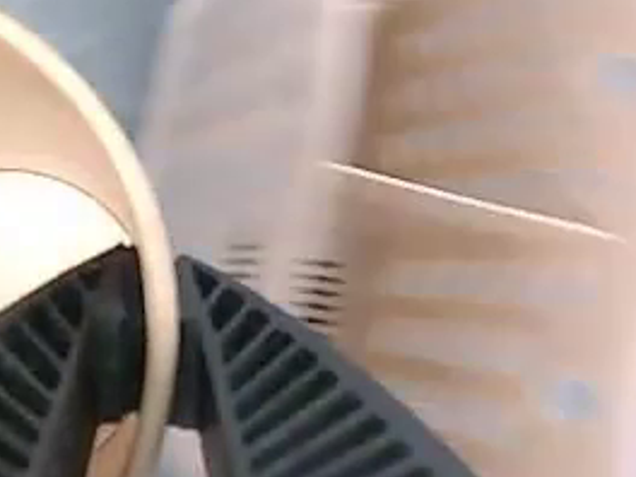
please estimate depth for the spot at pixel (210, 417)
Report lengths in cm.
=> It's about 11.2 centimetres away.
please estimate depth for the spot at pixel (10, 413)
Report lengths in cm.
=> It's about 10.4 centimetres away.
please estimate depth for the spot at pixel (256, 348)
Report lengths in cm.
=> It's about 11.6 centimetres away.
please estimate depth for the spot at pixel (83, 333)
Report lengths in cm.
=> It's about 11.7 centimetres away.
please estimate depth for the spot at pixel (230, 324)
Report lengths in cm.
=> It's about 12.1 centimetres away.
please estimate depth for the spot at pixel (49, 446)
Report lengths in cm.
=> It's about 10.1 centimetres away.
